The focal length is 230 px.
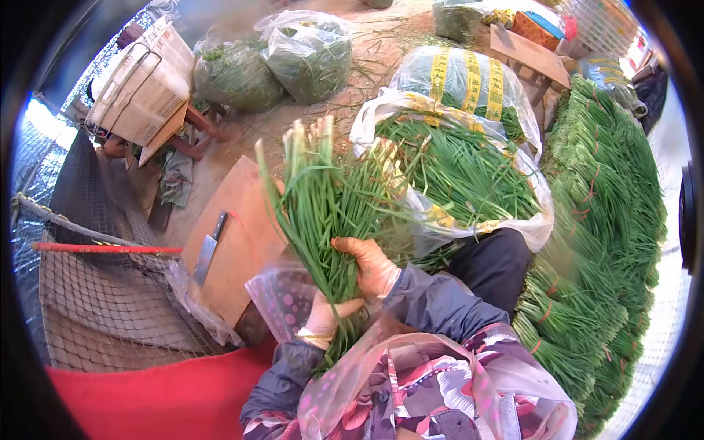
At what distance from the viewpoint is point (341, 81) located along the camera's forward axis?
95.7cm

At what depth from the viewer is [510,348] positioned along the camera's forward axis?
0.18 metres

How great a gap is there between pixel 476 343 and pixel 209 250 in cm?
74.5

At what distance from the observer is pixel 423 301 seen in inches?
12.11

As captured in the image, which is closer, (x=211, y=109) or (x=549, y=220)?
(x=549, y=220)

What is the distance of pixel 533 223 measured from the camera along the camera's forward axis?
1.314 feet

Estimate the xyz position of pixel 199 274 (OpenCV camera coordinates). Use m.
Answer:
(-0.537, 0.192, 0.625)

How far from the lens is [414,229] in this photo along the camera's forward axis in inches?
18.51

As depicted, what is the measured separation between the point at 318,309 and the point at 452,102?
0.78 metres

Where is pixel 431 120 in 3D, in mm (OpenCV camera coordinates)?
(239, -304, 623)

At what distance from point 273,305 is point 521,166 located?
0.76 metres

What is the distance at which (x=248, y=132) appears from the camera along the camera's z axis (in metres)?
1.09

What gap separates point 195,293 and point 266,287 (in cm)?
43.4

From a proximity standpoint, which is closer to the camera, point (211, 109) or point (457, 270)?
point (457, 270)

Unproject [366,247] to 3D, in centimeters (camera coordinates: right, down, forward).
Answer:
(1.8, 4.3, 34.3)

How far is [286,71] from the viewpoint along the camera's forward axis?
33.09 inches

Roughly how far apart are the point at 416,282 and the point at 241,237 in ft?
1.74

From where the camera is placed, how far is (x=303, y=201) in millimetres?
311

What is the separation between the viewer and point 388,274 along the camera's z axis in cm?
33.2

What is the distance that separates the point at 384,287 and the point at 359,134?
405 mm
